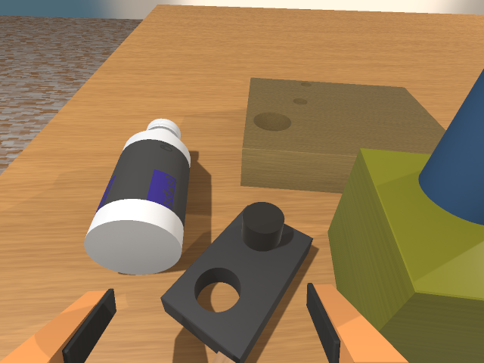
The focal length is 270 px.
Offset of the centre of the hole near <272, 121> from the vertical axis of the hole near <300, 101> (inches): 2.1
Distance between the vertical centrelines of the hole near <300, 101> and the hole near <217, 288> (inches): 8.0
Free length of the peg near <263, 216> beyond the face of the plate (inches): 0.7
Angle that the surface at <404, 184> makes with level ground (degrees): 0
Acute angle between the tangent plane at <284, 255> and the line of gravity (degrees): 90
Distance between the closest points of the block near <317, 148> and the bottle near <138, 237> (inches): 1.6
